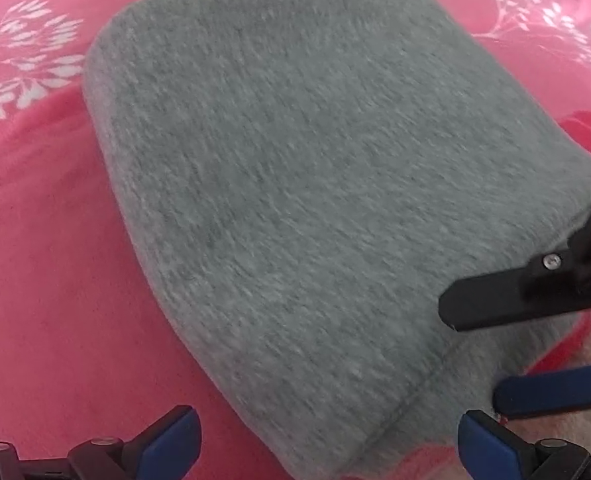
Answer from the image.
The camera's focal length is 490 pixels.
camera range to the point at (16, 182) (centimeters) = 24
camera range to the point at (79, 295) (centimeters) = 20
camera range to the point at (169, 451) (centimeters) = 11
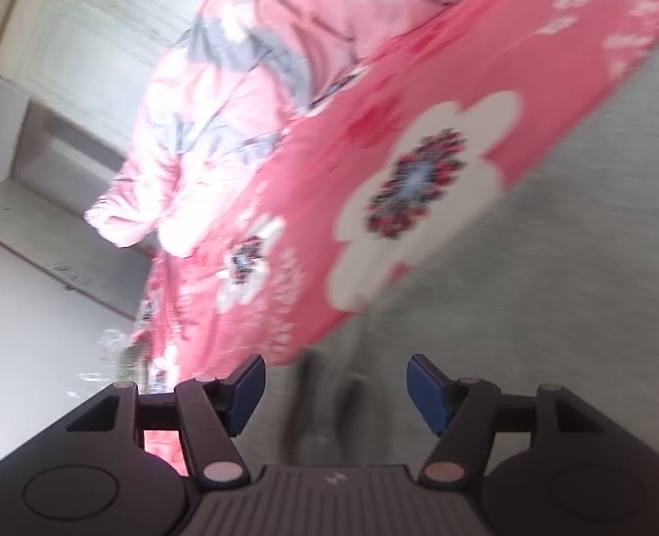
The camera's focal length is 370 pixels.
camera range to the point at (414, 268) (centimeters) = 29
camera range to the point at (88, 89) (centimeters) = 192
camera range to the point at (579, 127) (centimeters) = 21
